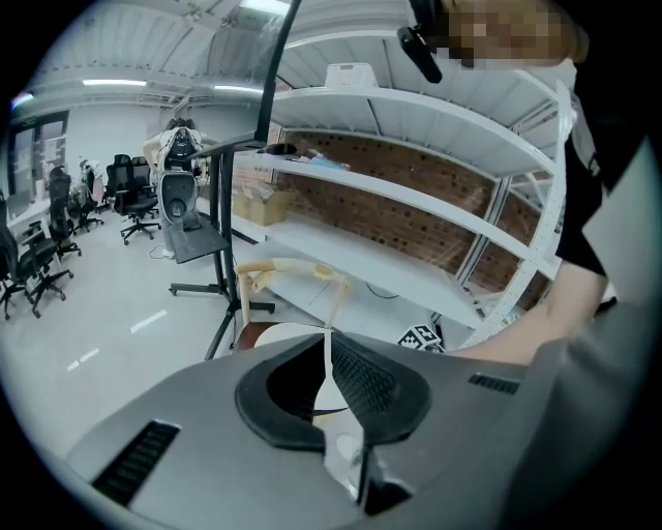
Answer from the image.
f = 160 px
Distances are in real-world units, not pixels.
### Point (407, 136) to point (221, 228), how far?
Approximately 128.3 cm.

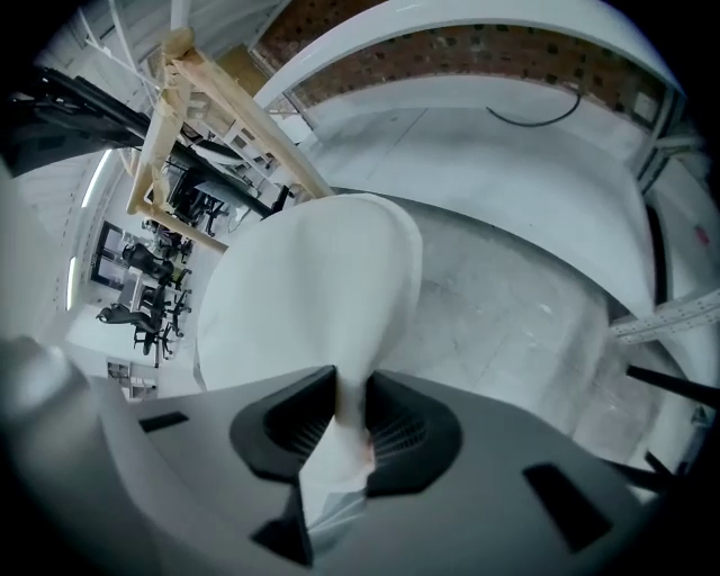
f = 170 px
### Point (316, 156) to point (260, 178), how far?
Approximately 150.6 cm.

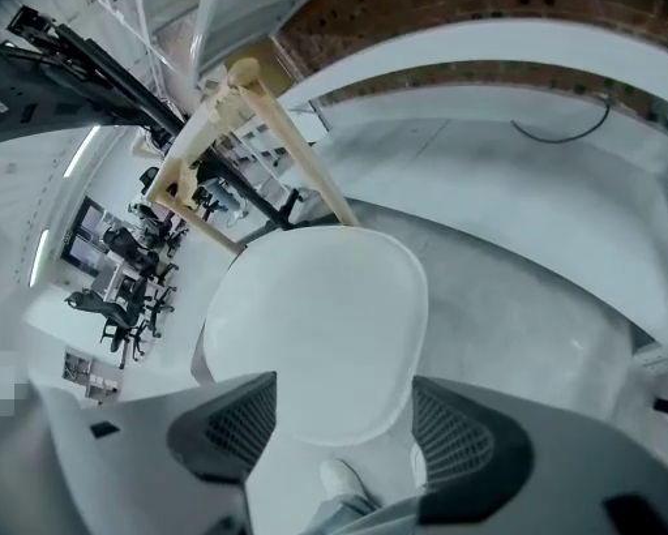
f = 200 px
### Point (251, 428) to point (328, 218), how far?
Approximately 89.3 cm.

